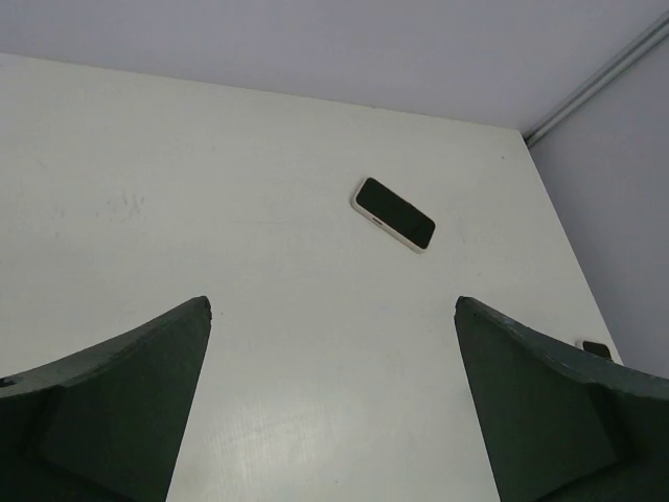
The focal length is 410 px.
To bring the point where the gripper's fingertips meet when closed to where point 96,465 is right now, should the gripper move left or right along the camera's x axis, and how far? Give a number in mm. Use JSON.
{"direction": "left", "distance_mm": 46}

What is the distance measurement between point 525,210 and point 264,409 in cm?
65.7

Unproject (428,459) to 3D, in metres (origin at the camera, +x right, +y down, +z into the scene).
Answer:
(0.121, 0.268, 0.541)

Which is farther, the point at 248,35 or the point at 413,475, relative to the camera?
the point at 248,35

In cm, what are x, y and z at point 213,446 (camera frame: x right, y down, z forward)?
(-13.6, 20.8, 44.9)

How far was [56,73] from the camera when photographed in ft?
1.831

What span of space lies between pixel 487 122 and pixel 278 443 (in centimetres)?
79.2

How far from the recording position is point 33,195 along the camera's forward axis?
0.482 meters

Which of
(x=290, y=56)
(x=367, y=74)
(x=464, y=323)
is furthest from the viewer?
(x=367, y=74)

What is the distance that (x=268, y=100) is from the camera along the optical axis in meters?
0.690

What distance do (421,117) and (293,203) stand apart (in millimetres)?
380

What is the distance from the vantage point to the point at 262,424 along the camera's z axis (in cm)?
47.8

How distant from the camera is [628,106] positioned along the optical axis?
2.608 ft

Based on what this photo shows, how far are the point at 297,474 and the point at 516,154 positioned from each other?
2.623 ft

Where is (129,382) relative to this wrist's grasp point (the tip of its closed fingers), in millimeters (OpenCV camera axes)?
(-45, 11, -58)

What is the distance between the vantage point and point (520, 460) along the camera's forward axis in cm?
9.7

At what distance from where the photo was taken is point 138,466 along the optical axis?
9.6 centimetres

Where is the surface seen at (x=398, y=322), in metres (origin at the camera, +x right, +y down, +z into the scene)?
(0.092, 0.096, 0.610)

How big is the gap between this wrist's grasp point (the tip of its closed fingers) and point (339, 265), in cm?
46.1

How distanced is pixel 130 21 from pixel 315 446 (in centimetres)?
59.6

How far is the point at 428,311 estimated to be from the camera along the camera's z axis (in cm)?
64.0

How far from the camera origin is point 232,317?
516mm

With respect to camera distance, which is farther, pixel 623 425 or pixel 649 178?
pixel 649 178

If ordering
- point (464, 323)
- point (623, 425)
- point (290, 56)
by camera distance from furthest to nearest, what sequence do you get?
point (290, 56)
point (464, 323)
point (623, 425)

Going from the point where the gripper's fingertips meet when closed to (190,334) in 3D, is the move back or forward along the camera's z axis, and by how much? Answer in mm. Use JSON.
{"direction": "back", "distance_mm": 20}

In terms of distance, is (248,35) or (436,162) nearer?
(248,35)

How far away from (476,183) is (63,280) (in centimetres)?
70.9
